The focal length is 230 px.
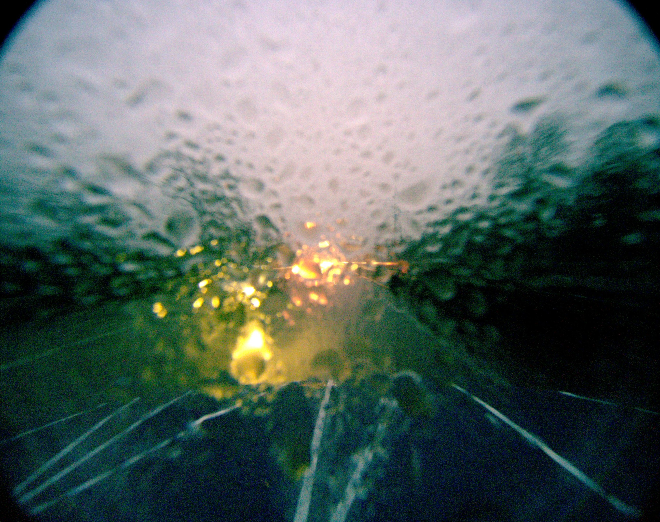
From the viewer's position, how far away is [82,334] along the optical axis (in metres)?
6.06

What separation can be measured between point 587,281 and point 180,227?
4657 cm

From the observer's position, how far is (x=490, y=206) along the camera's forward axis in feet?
127

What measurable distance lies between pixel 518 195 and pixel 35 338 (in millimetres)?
51460

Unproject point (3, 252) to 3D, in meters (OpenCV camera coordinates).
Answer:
(-30.62, -1.07, 21.66)

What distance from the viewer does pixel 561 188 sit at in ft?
113

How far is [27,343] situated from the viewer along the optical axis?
17.9 feet

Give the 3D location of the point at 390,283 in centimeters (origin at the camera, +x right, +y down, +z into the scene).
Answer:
(339, 111, 1330)

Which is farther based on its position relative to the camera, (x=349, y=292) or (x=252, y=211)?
(x=252, y=211)

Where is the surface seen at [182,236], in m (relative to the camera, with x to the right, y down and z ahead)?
(-24.34, -4.49, 37.90)

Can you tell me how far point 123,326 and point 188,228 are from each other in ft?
130

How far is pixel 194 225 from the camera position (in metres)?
43.3

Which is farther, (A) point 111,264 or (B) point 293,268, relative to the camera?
(B) point 293,268

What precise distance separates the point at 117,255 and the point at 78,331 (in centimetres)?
2144

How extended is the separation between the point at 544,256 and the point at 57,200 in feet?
264

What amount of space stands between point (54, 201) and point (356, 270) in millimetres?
50332

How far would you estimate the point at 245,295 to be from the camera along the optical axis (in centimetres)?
807

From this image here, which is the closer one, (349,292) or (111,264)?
(349,292)

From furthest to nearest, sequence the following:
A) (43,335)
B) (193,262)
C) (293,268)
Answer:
(293,268), (193,262), (43,335)

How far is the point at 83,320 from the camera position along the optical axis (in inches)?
307

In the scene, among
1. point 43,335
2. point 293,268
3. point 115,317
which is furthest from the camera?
point 293,268

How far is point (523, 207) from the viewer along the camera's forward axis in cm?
3515

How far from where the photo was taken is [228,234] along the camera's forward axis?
132ft
